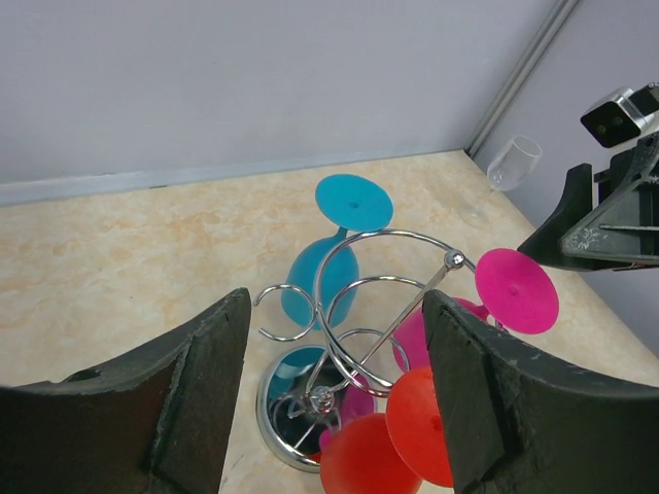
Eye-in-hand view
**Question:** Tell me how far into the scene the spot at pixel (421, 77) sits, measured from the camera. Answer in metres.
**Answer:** 0.747 metres.

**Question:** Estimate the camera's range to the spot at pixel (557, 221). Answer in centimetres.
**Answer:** 35.2 centimetres.

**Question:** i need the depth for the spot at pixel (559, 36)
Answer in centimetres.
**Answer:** 78.3 centimetres.

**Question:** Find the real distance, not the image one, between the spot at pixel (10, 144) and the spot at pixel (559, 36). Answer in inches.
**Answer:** 37.2 inches.

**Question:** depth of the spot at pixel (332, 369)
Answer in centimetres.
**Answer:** 49.8 centimetres.

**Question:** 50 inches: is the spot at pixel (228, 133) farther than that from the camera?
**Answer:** No.

